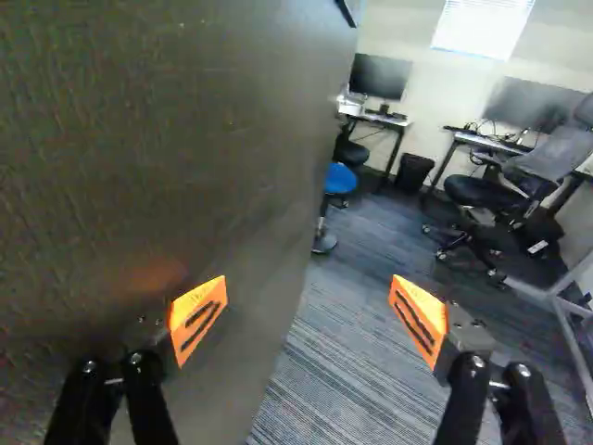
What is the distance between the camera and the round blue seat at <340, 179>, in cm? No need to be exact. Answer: About 128 cm.
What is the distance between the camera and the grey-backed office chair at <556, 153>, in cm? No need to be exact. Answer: About 135 cm.
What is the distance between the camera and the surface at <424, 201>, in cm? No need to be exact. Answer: About 256 cm.
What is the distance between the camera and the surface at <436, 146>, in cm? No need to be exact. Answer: About 255 cm.
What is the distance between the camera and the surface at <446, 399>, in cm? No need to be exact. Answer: About 93 cm.
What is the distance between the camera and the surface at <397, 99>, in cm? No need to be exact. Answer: About 244 cm.
